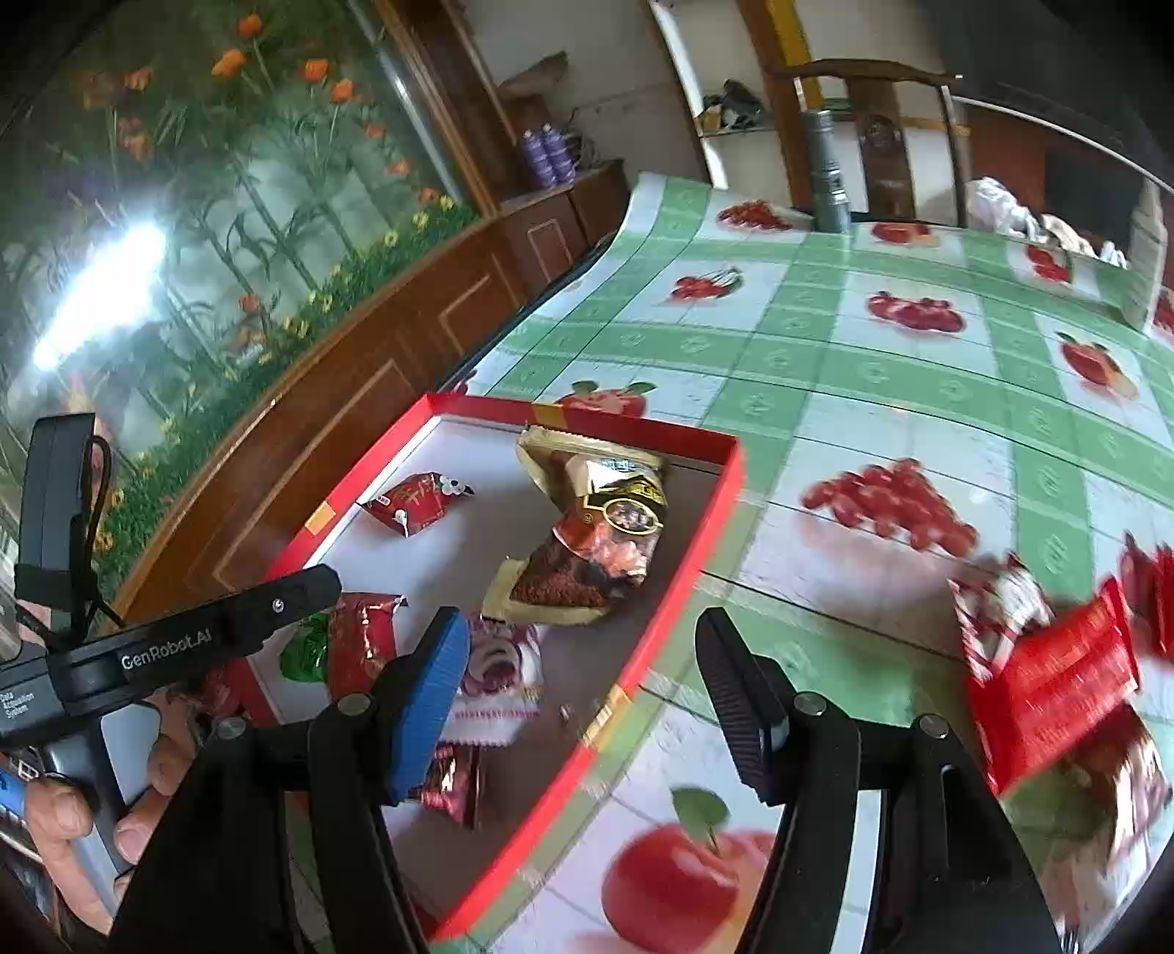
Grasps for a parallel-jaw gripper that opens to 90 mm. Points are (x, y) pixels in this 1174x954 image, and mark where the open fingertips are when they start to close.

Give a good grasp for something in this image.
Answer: [[387, 547], [459, 473]]

